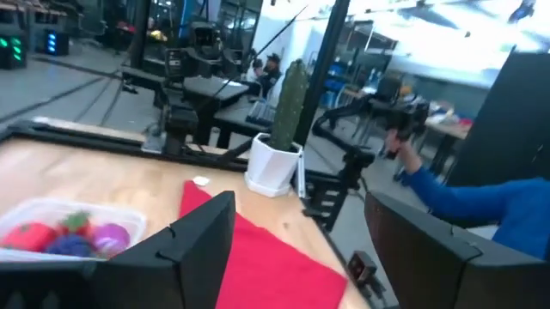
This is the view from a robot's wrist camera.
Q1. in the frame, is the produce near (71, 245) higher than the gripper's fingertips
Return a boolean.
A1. False.

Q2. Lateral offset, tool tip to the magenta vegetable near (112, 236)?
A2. Best guess: 247 mm to the left.

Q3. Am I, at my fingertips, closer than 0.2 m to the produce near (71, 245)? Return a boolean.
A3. False

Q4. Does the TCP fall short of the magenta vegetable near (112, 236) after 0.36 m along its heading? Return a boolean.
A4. False

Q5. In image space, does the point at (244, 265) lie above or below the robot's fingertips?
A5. In the image, the point at (244, 265) is below the robot's fingertips.

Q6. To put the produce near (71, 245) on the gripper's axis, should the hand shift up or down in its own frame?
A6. Shift down.

